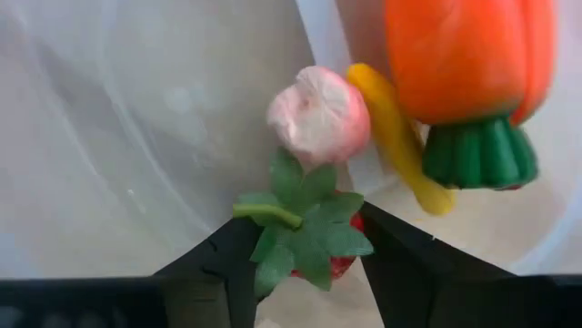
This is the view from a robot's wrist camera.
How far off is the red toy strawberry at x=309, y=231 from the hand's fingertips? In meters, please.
The fingertips are 0.021 m from the red toy strawberry at x=309, y=231.
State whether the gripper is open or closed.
Partly open, fingers apart
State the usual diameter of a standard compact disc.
A standard compact disc is 12 centimetres across.
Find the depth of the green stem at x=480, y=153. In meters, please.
The camera is 0.084 m from the green stem at x=480, y=153.
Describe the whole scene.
Several small toy-like foods sit on a pale, curved surface that looks like the inside of a bowl. There is a red strawberry with green leaves, a pinkish-white round item, a curved yellow piece and an orange carrot-like item with a green end. Black gripper fingers reach in from the bottom edge, on either side of the strawberry.
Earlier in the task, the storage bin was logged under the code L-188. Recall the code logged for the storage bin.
L-188
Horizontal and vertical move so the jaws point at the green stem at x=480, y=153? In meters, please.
0.044 m right and 0.029 m up should do it.
